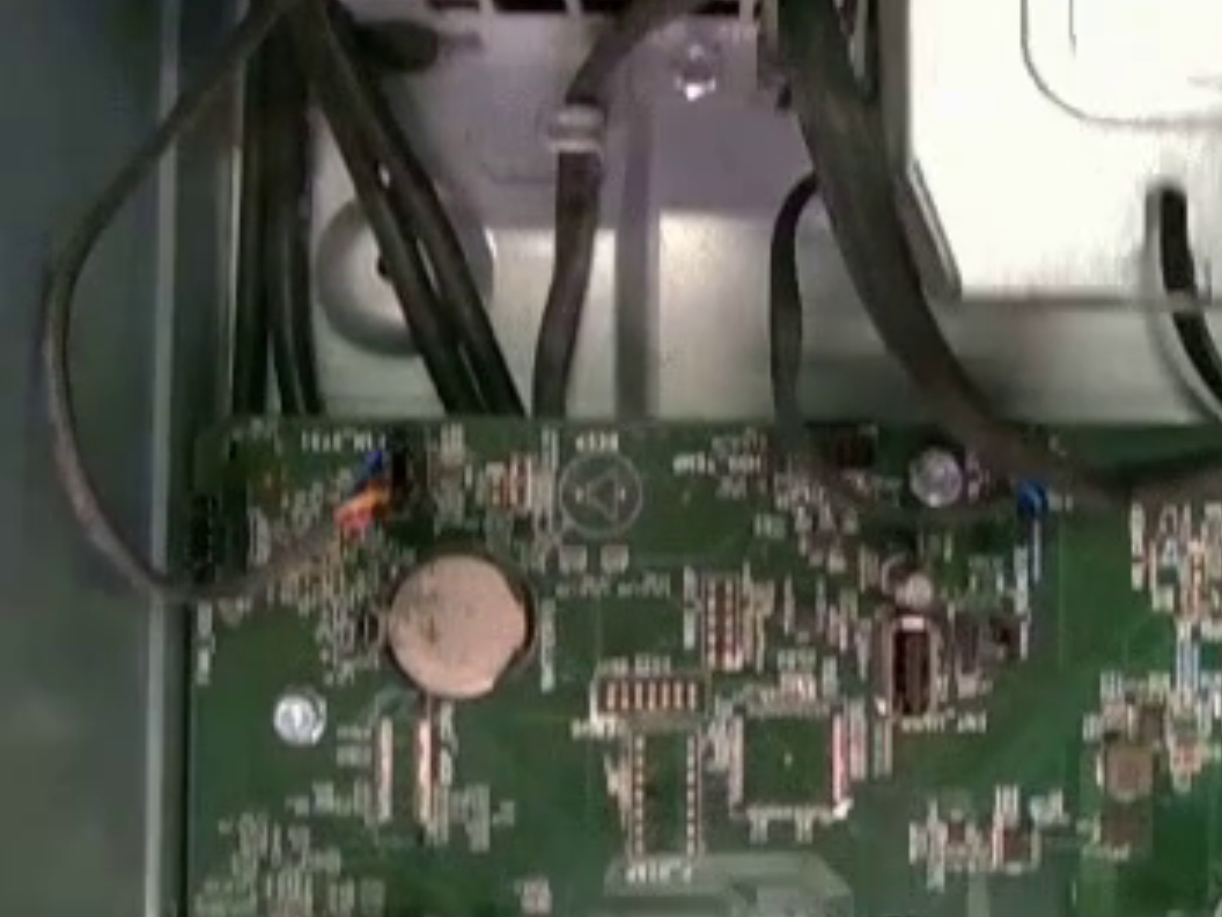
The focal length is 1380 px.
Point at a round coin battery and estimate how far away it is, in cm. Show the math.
Position in the image: (456, 626)
Opposite edges: (407, 674), (510, 571)
Size in pixels = sqrt((510 - 407)**2 + (674 - 571)**2) = 146 px
Actual size ~ 2.1 cm
Depth = focal length * actual size / size in pixels = 1380 * 2.1 / 146 = 19.8 cm
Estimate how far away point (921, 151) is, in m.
0.13
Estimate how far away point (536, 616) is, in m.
0.21
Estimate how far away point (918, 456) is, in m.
0.21
